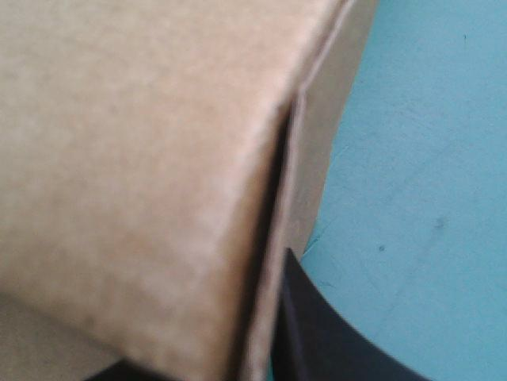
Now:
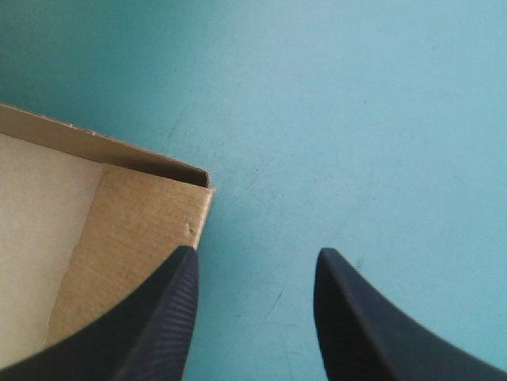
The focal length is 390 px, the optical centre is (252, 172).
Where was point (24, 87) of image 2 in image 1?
out of view
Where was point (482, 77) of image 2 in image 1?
out of view
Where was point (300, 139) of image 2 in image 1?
[382, 57]
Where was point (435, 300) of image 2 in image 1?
out of view
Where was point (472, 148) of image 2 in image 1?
out of view
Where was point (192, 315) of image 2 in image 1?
on the gripper
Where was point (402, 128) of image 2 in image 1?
out of view
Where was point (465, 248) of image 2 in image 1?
out of view
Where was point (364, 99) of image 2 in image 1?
[474, 25]
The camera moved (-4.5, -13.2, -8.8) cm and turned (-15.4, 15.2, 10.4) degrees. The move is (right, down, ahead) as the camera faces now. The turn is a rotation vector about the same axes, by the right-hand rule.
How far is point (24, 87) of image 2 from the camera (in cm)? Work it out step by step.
Match in image 1: out of view, so can't triangulate
Estimated depth ~ 31.8 cm
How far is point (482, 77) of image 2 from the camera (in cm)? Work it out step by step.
Match in image 1: out of view, so can't triangulate
Estimated depth ~ 37.3 cm
